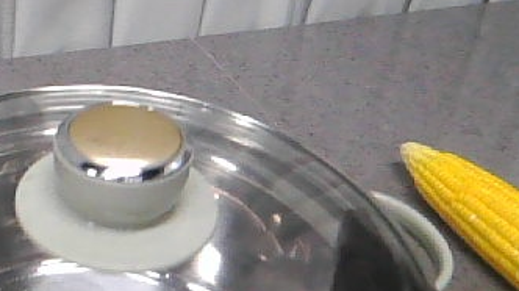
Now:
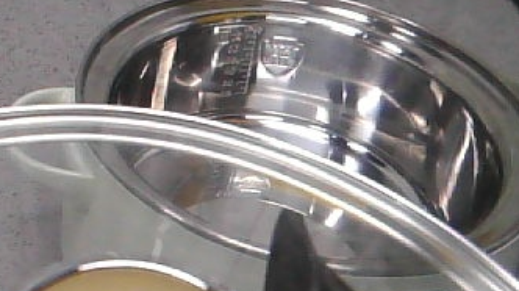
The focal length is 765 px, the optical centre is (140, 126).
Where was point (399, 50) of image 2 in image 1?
[231, 171]
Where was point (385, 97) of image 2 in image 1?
[221, 230]
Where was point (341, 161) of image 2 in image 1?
out of view
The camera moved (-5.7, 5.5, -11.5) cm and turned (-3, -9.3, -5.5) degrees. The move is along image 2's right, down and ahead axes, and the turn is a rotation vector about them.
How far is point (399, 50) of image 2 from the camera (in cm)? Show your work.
Same point in image 1: (231, 171)
Lens distortion: small
With the camera's turn undone = (231, 171) rotated by (3, 9.3, 5.5) degrees = (357, 147)
Shift in y = 147 - 50 = 97 px
Pixels from centre = 147 - 126 = 21 px
Depth = (focal length * move down - pixels from centre * move ahead) / shift = (765 * 5.5 - 21 * (-11.5)) / 97 = (4207.5 - (-241.5)) / 97 = 4449 / 97 = 45.9 cm
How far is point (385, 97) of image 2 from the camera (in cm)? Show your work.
Same point in image 1: (221, 230)
Lens distortion: small
With the camera's turn undone = (221, 230) rotated by (3, 9.3, 5.5) degrees = (340, 205)
Shift in y = 205 - 97 = 108 px
Pixels from centre = 205 - 126 = 79 px
Depth = (focal length * move down - pixels from centre * move ahead) / shift = (765 * 5.5 - 79 * (-11.5)) / 108 = (4207.5 - (-908.5)) / 108 = 5116 / 108 = 47.4 cm
